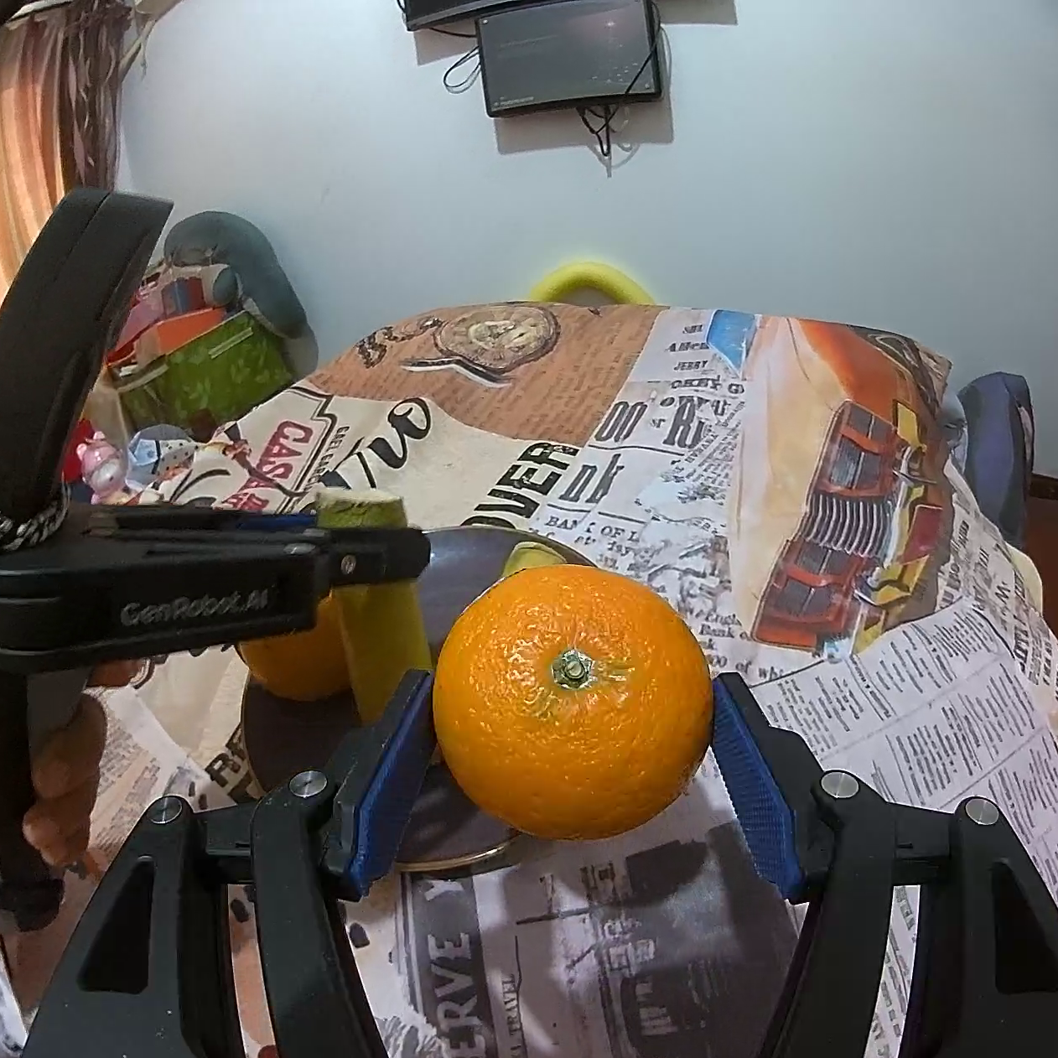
Q1. Which is the far one, the small orange fruit at pixel x=573, y=697 or the dark round plate?
A1. The dark round plate.

Q2. Can you estimate how wide the small orange fruit at pixel x=573, y=697 actually is? A rough figure will do.
A2. 58 millimetres.

